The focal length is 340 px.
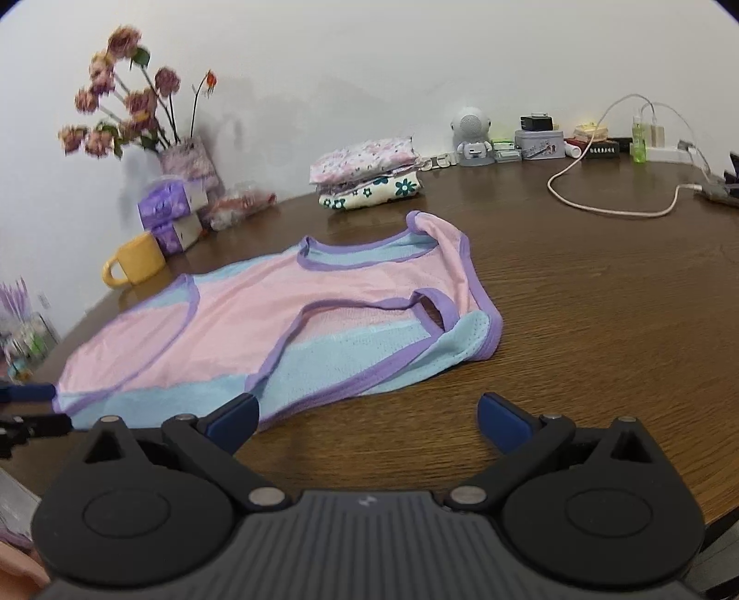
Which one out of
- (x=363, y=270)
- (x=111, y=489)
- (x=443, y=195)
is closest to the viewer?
(x=111, y=489)

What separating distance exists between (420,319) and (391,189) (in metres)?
0.334

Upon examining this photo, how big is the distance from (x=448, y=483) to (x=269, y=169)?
82.9cm

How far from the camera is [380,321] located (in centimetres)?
26.4

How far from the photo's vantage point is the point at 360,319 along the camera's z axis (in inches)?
10.78

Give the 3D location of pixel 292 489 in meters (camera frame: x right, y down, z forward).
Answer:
(-0.041, 0.093, 0.160)

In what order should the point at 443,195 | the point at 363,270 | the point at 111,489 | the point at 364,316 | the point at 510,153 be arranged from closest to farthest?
the point at 111,489
the point at 364,316
the point at 363,270
the point at 443,195
the point at 510,153

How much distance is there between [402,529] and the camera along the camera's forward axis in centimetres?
4.7

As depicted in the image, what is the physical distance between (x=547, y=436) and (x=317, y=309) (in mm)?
244

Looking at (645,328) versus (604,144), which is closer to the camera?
(645,328)

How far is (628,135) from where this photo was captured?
0.599 m

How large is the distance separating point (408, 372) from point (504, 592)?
6.96 inches

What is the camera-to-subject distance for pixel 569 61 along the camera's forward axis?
53.7cm

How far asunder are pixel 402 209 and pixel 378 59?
16.92 inches

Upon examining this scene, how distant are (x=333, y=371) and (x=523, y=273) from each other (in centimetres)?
18.1

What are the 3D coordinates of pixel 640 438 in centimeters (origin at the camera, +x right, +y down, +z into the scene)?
(6.9, 3.2, 6.4)

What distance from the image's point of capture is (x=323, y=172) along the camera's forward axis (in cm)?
52.7

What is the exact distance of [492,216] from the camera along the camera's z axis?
40.0cm

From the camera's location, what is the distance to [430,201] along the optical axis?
504 millimetres

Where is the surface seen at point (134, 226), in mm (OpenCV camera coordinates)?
(-772, -281, 911)

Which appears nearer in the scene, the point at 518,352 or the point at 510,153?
the point at 518,352

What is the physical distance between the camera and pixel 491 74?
60.3 centimetres

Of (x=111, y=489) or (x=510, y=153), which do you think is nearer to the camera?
(x=111, y=489)
